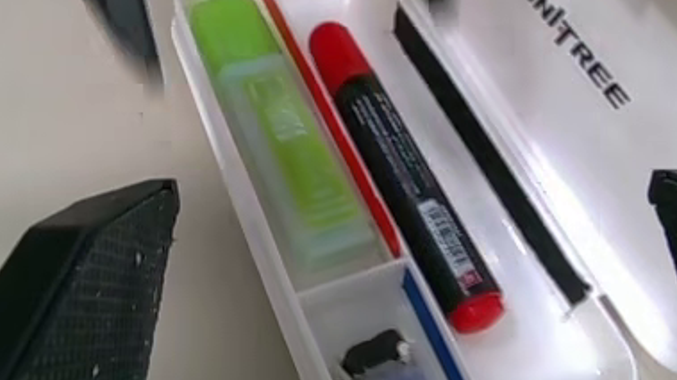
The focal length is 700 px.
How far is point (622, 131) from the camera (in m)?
0.217
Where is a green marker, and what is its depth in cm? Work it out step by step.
Pixel: (306, 186)
Endpoints: (241, 147), (312, 112)
Apparent size = sqrt((312 - 241)**2 + (147 - 112)**2) = 79 px
Actual size ~ 2.6 cm
Distance from the camera = focal length * actual size / apparent size = 700 * 2.6 / 79 = 23.0 cm
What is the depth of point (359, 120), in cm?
23.5
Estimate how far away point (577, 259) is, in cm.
22.8
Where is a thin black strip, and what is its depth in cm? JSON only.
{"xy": [484, 154], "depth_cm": 25.0}
